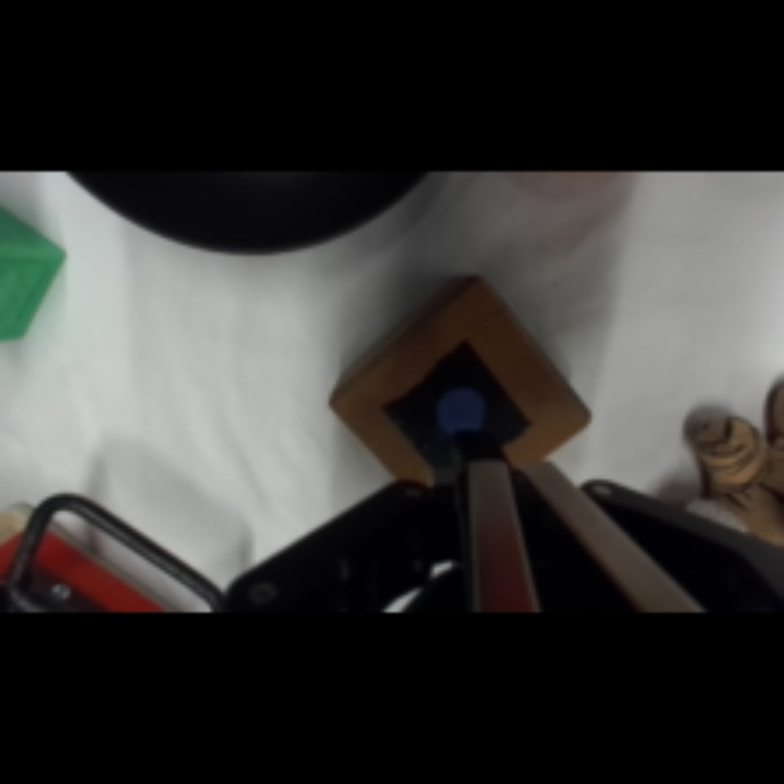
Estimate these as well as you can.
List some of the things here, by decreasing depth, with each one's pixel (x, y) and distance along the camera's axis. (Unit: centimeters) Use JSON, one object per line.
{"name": "green block", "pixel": [29, 264], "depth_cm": 19.7}
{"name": "brown wooden block", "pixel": [470, 313], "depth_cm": 18.2}
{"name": "black bowl", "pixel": [229, 211], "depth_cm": 18.1}

